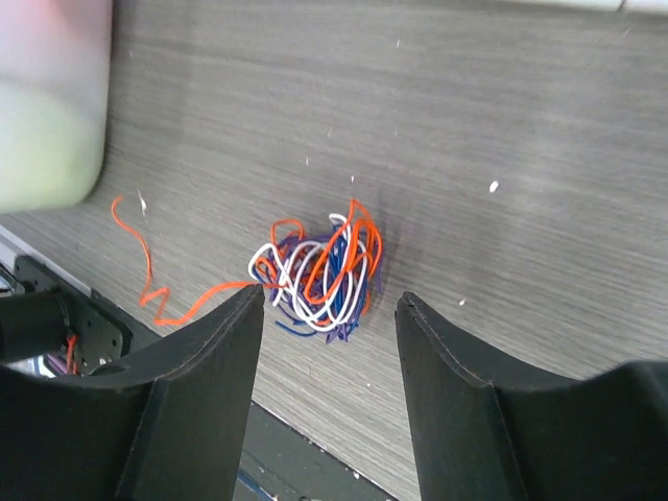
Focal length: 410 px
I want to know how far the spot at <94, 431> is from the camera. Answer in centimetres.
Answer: 5 cm.
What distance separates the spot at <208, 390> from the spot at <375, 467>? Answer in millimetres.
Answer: My estimate is 198 mm.
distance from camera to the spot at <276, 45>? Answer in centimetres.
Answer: Approximately 27 cm.
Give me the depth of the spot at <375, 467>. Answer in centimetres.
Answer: Estimated at 25 cm.
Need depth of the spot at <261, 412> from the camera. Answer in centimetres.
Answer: It's roughly 29 cm from the lens.
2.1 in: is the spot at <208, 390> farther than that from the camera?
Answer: yes
